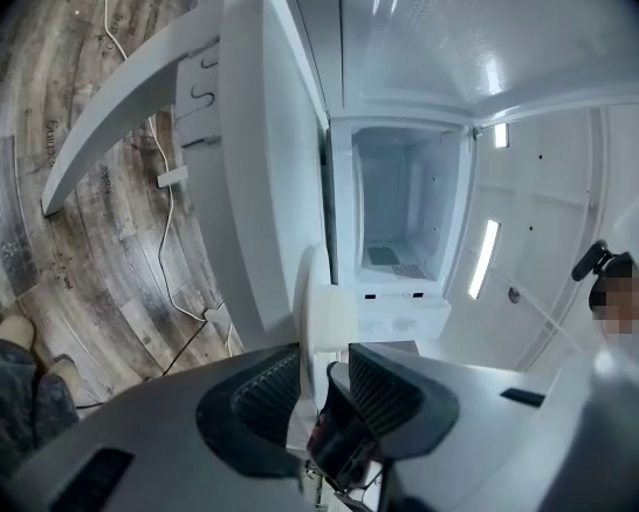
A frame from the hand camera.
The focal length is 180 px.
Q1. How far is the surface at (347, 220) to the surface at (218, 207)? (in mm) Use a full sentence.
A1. distance from the surface at (347, 220) to the surface at (218, 207) is roughly 211 millimeters

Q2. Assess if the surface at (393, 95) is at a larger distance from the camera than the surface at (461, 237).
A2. no

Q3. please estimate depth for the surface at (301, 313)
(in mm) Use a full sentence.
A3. The surface at (301, 313) lies at roughly 127 millimeters from the camera.

